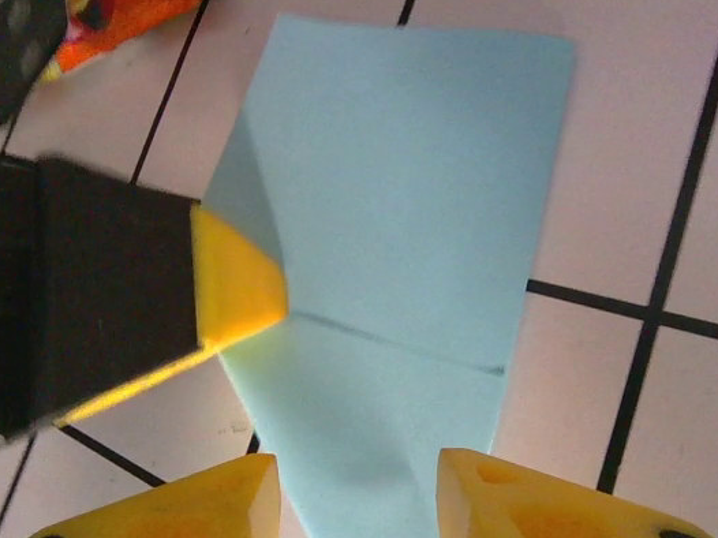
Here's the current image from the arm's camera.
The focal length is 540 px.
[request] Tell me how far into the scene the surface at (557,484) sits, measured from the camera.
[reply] 75 millimetres
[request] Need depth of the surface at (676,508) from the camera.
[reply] 128 millimetres
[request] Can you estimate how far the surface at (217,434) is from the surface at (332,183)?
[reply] 95 millimetres
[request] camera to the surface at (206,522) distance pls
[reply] 67 millimetres
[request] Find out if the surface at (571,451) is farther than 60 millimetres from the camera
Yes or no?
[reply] yes
